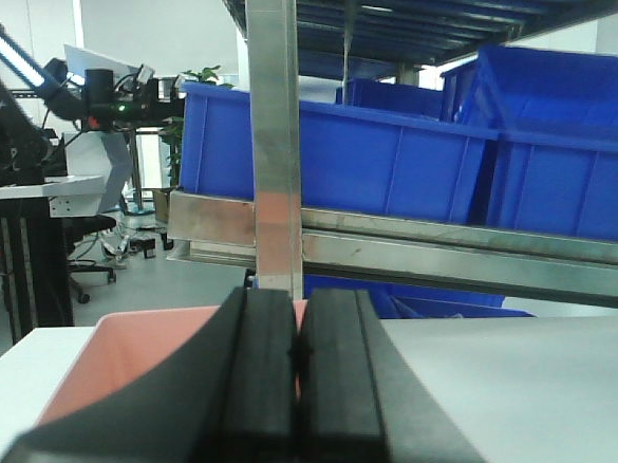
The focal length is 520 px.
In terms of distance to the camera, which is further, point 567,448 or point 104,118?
point 104,118

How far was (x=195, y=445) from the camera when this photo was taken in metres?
0.06

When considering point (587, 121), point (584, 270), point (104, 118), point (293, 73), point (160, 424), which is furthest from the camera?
point (104, 118)

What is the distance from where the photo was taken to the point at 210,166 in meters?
0.75

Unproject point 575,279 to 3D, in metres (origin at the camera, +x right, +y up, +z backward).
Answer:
(0.374, -0.067, -0.760)

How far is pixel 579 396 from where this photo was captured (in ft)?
1.82

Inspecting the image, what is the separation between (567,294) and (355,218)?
12.73 inches

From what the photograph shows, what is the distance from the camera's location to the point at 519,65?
39.39 inches

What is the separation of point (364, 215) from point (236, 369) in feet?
2.20

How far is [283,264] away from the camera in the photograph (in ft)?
2.31

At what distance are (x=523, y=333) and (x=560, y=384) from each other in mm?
112

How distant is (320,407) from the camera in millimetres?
75

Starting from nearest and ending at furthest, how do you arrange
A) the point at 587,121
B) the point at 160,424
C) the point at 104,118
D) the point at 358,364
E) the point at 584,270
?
the point at 160,424
the point at 358,364
the point at 584,270
the point at 587,121
the point at 104,118

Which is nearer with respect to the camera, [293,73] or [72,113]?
[293,73]

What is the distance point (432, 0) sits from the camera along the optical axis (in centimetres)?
117.1

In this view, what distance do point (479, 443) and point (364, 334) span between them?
0.44 metres

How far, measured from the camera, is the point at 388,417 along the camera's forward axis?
2.86 inches

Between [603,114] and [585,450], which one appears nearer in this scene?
[585,450]

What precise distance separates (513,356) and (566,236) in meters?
0.26

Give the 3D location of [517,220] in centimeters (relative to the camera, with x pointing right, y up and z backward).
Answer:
(31.3, 1.7, -80.6)

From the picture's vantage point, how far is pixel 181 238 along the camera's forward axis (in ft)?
2.44

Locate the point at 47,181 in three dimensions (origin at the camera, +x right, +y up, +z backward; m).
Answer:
(-0.591, 0.113, -1.164)
